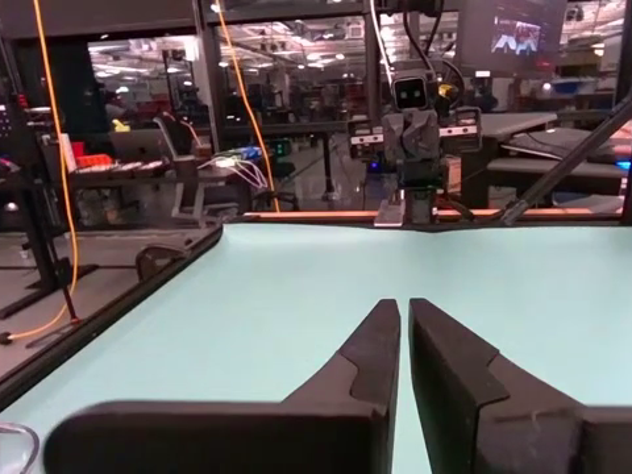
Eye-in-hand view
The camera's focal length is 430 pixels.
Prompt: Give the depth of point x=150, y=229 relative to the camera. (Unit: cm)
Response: around 379.0cm

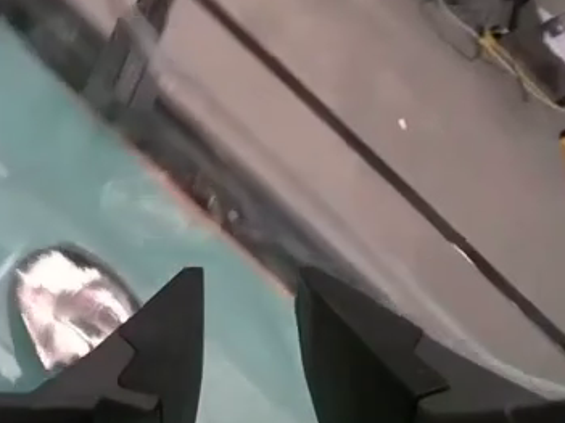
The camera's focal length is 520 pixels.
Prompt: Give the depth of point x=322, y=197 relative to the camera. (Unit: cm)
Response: around 158.9cm

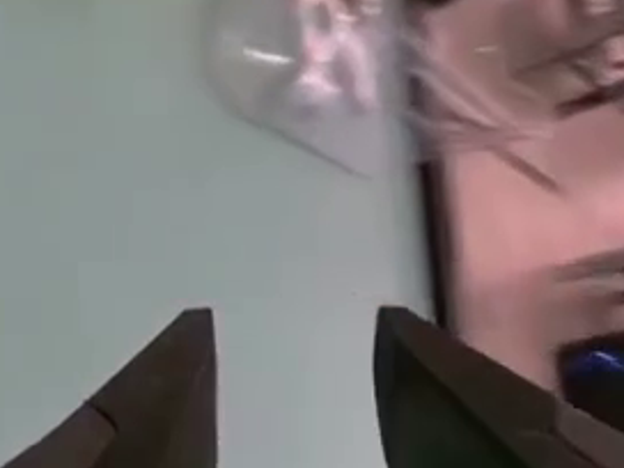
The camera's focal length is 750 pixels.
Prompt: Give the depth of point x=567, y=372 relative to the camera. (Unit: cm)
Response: around 286.7cm

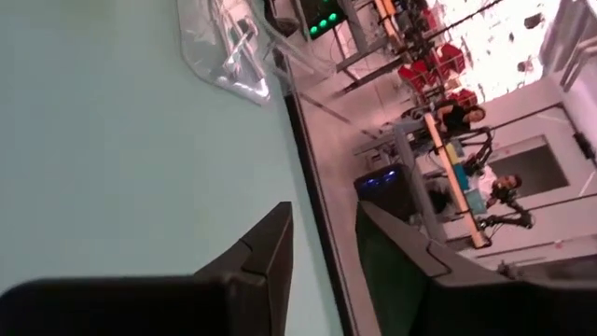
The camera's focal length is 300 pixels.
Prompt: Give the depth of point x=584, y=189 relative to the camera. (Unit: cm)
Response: around 339.7cm

